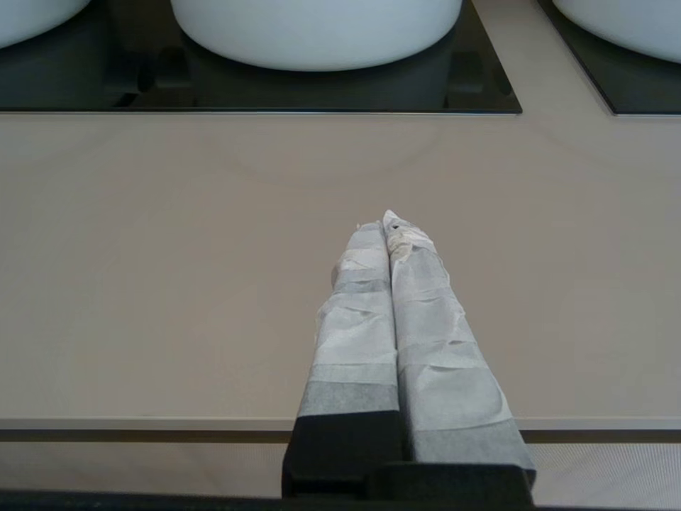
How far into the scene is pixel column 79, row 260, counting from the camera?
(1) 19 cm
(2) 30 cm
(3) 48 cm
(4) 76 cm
(2)

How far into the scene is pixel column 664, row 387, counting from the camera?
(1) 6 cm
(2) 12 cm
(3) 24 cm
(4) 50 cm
(3)

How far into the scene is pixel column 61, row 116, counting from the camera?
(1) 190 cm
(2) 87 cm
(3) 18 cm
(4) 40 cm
(4)

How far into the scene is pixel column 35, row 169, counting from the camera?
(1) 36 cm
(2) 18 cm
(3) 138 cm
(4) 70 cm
(1)

